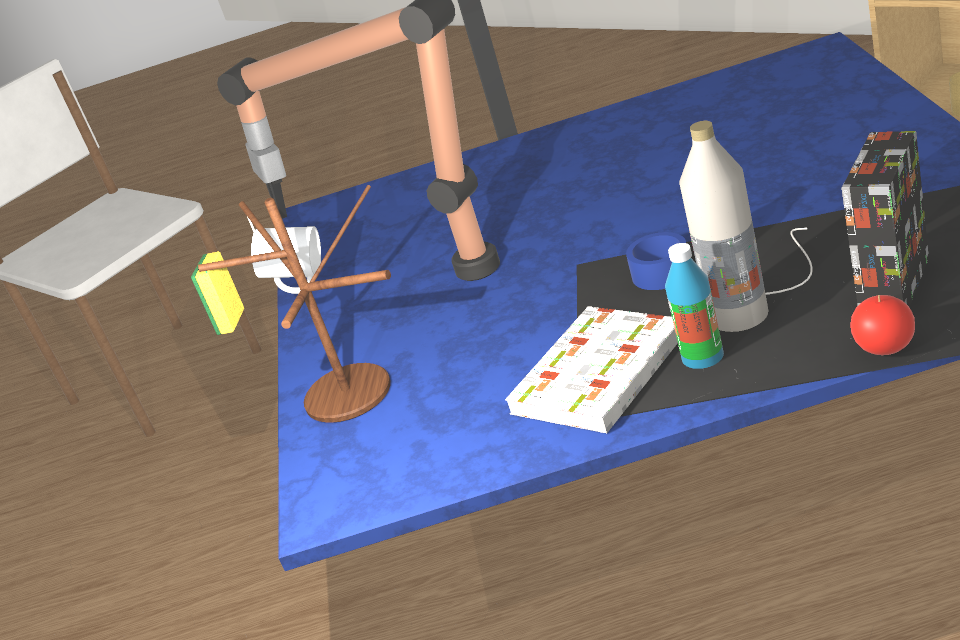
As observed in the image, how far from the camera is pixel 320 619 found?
248.3cm

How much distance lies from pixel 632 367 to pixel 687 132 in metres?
0.799

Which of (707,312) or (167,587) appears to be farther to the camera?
(167,587)

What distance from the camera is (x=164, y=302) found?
3.647 metres

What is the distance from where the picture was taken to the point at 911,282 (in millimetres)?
1753

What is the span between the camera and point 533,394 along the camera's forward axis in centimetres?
177.7

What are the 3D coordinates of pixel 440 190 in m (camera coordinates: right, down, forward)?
(-0.065, -0.214, 2.074)

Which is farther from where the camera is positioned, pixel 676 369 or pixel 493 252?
pixel 493 252

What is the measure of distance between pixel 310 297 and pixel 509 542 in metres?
0.874

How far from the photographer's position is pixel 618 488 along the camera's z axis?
2568mm

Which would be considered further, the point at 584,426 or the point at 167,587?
the point at 167,587

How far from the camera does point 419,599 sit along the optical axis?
8.051 ft

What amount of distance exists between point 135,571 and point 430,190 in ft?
4.070

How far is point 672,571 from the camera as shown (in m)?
2.331

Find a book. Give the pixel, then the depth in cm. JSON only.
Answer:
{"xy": [595, 369], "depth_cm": 178.7}

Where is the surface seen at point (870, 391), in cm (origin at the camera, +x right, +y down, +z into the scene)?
(81.2, 14.9, 260.6)

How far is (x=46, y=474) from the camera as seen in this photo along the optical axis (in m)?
3.218

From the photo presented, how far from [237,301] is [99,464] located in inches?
58.27
